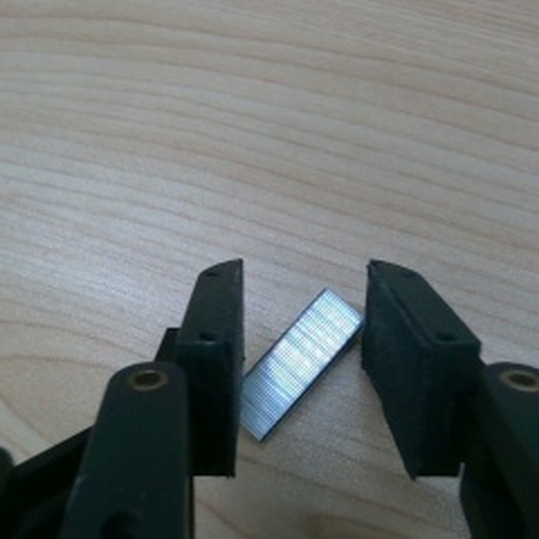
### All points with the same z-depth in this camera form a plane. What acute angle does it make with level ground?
about 23°

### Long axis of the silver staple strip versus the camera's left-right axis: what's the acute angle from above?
about 47°

